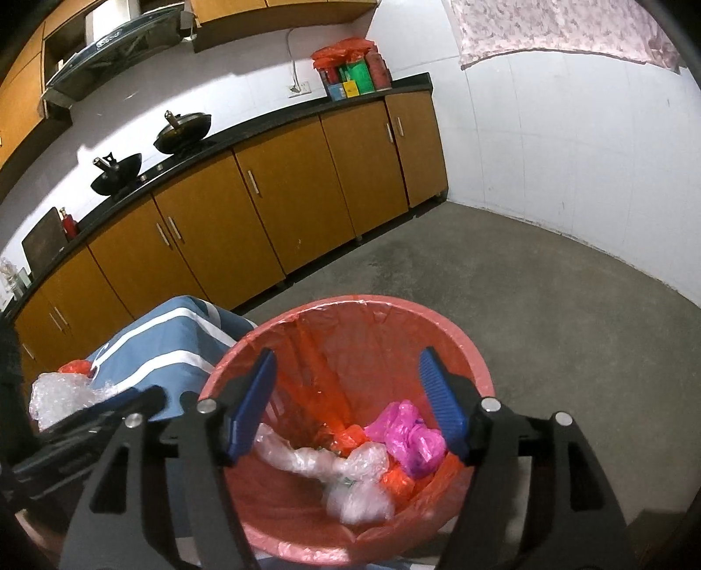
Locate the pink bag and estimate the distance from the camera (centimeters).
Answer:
(x=412, y=439), 27 cm
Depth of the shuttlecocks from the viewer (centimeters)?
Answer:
Not found
